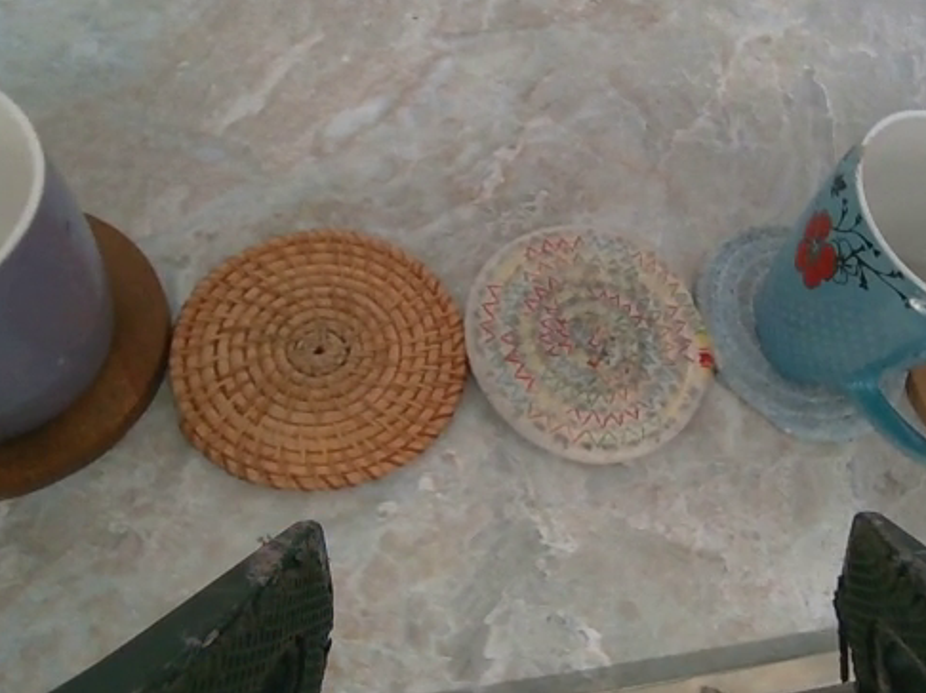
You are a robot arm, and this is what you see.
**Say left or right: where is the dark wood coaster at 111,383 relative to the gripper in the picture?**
Left.

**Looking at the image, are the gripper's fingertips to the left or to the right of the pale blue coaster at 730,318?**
Left.

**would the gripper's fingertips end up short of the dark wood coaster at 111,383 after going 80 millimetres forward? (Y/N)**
Y.

